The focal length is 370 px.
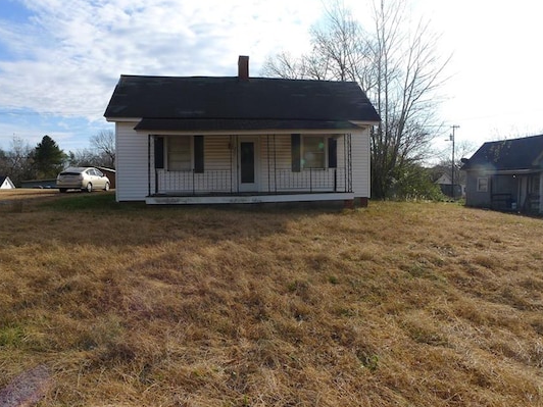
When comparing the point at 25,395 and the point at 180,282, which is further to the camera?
the point at 180,282

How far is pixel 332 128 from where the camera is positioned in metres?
12.2

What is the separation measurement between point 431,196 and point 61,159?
51.1 metres

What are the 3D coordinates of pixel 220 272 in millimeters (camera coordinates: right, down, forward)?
(-735, 1002, 5279)

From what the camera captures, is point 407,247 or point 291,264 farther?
point 407,247

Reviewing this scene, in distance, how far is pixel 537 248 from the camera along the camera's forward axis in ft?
25.4

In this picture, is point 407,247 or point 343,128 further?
point 343,128

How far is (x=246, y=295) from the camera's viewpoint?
179 inches

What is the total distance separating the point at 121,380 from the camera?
9.61ft

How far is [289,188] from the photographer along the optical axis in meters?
13.5

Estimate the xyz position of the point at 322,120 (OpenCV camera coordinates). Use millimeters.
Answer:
(1849, -3051, 13552)

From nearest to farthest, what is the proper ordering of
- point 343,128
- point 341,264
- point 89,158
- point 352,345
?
point 352,345, point 341,264, point 343,128, point 89,158

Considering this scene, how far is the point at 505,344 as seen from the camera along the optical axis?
12.4 ft

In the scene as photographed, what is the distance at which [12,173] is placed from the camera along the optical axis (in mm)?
56825

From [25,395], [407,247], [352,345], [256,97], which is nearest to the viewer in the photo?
[25,395]

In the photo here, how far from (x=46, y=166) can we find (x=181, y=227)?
53.3 meters

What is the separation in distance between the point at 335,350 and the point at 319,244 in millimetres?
3696

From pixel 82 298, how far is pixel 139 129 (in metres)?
7.97

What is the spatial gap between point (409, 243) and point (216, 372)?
555 cm

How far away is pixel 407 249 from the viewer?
6960 millimetres

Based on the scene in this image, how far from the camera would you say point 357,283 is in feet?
16.9

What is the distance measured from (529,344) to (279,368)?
2.64 meters

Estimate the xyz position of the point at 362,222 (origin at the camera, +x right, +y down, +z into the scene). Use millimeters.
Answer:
(2414, 511, 9818)
